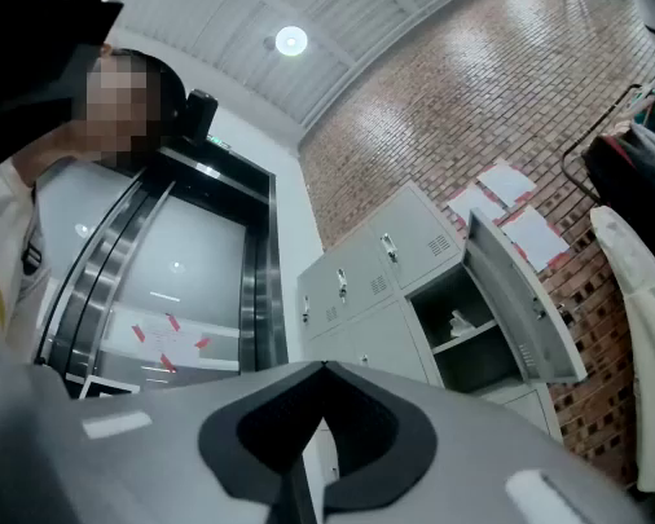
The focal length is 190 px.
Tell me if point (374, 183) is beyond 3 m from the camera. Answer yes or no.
No
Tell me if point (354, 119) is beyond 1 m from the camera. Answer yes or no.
Yes
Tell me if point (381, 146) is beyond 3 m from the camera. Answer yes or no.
No
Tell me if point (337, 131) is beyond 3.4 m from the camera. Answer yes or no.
No
